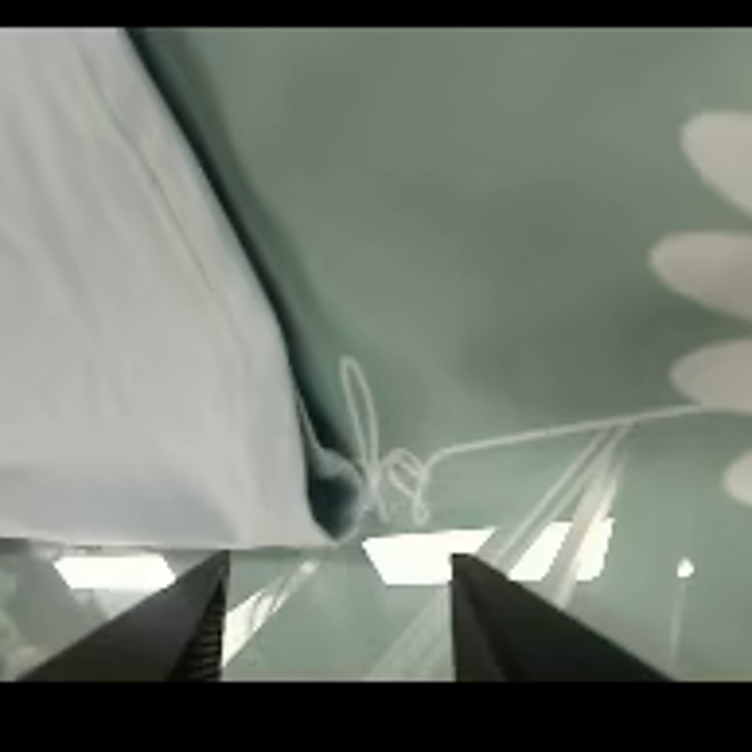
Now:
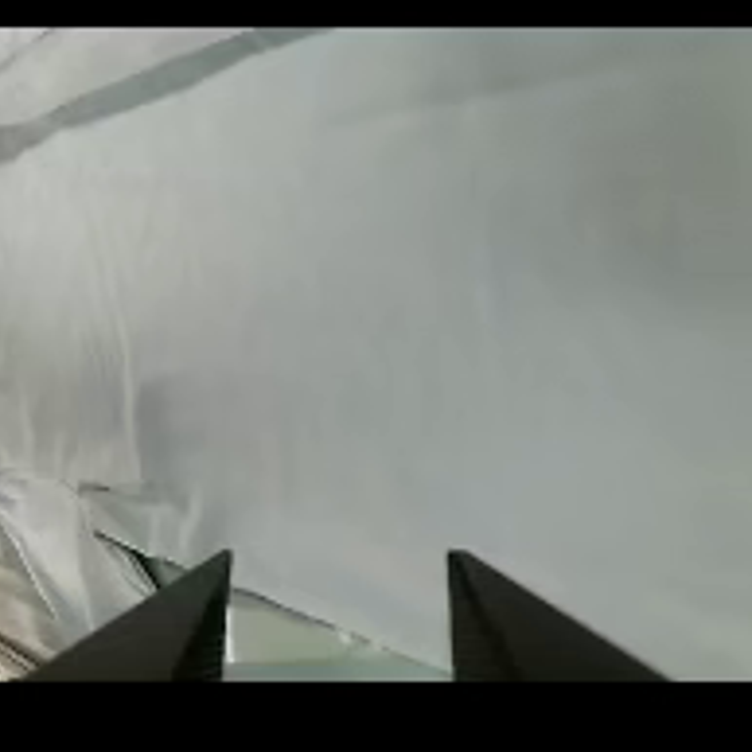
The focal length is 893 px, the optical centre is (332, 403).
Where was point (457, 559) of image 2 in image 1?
on the gripper
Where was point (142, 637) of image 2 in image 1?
on the gripper
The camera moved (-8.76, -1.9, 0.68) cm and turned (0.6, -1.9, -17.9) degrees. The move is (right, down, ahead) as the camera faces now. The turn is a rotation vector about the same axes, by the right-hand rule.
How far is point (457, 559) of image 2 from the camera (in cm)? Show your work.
Same point in image 1: it moves with the camera, so can't triangulate
Depth ≈ 19.0 cm
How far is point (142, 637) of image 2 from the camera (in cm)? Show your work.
Same point in image 1: it moves with the camera, so can't triangulate
Depth ≈ 14.5 cm
